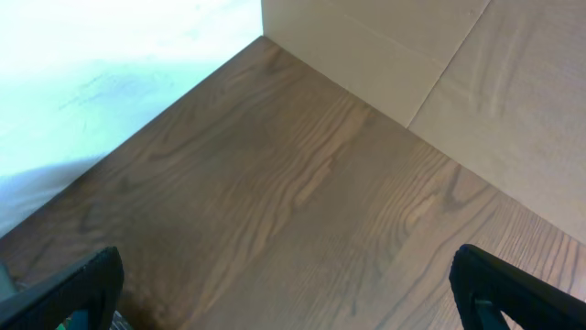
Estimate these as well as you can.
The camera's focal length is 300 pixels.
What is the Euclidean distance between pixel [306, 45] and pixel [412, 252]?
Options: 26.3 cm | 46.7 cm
46.7 cm
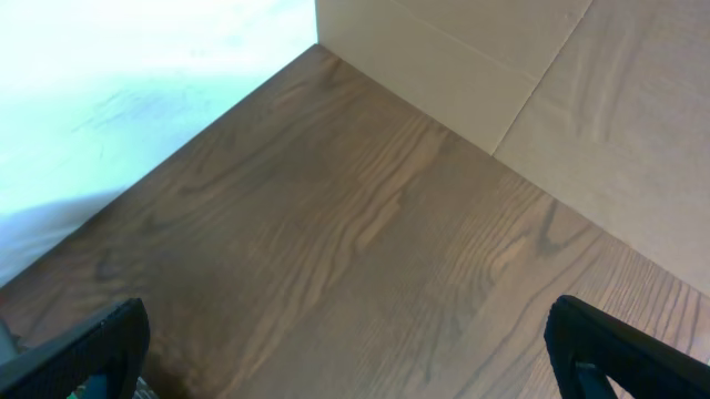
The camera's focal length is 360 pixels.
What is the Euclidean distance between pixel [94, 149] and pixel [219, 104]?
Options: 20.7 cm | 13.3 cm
20.7 cm
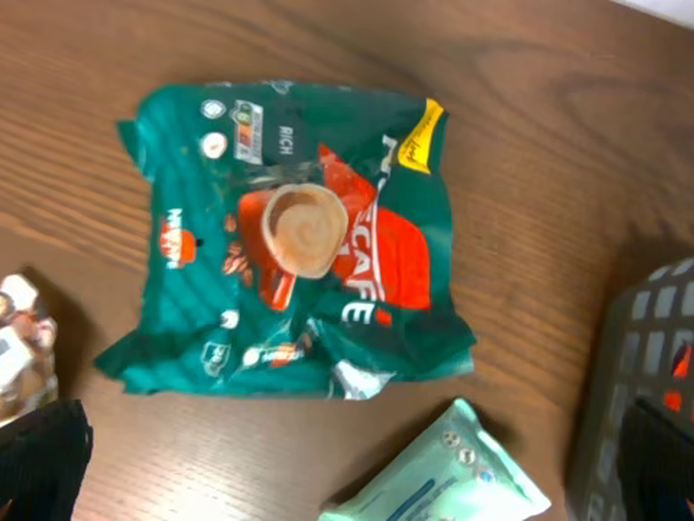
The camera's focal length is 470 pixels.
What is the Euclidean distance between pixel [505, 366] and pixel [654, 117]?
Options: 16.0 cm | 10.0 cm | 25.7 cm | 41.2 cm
25.7 cm
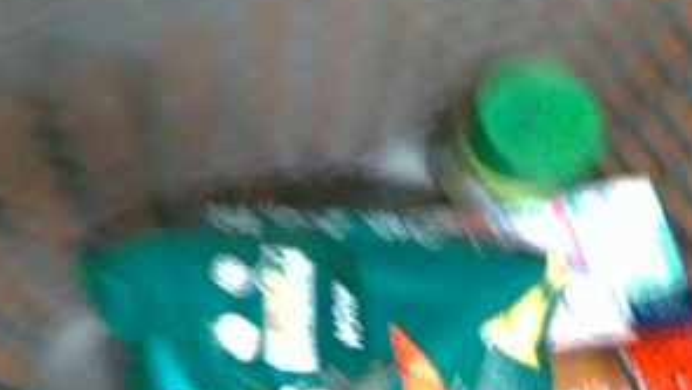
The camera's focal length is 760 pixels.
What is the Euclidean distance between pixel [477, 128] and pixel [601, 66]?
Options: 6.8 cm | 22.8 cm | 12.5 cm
6.8 cm
